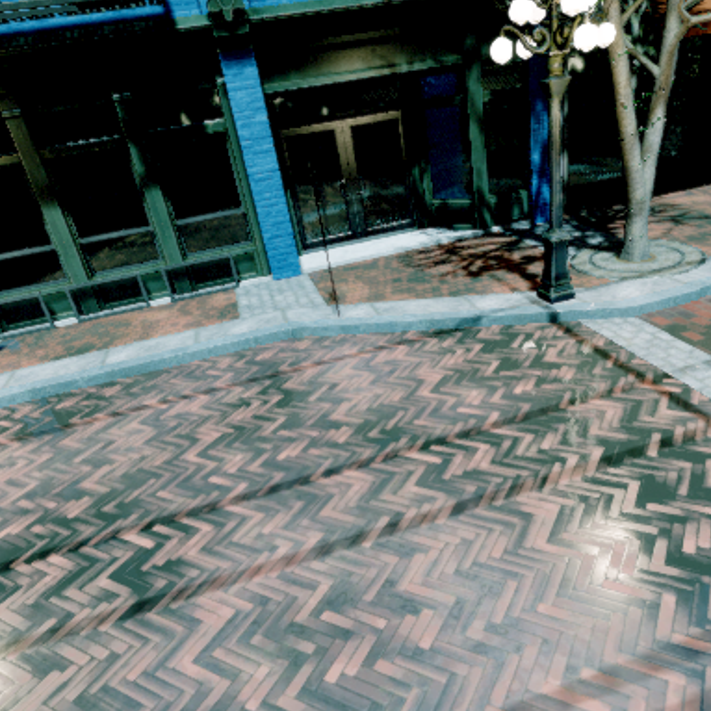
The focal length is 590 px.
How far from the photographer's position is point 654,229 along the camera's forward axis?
9.86m

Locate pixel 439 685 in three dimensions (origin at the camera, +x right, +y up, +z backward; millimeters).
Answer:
(480, -1884, -3248)

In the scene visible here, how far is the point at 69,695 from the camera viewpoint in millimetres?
3680

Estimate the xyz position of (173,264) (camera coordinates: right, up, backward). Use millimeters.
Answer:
(-2967, 1468, -10165)

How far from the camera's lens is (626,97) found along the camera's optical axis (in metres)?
7.52

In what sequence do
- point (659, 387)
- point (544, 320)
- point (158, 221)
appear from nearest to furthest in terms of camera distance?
point (659, 387)
point (544, 320)
point (158, 221)

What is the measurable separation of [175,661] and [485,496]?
8.18ft

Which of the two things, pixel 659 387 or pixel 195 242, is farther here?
pixel 195 242

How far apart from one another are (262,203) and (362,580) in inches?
290

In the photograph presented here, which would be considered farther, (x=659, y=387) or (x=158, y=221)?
(x=158, y=221)

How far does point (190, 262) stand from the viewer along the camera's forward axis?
10.2m

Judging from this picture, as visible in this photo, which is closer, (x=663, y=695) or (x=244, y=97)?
(x=663, y=695)

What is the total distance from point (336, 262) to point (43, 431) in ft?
18.2

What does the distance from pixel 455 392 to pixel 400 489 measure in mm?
1654

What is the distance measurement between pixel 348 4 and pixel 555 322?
5.68m

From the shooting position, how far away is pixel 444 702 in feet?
10.3

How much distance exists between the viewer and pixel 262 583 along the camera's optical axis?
4.23m

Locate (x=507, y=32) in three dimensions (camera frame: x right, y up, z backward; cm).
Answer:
(258, 536, -1008)

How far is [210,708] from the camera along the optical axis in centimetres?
341

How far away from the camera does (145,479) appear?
5753 mm

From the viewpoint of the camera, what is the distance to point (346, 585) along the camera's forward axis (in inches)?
160

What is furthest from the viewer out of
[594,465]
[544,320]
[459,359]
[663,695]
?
[544,320]

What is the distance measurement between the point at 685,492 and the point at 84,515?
5039 mm
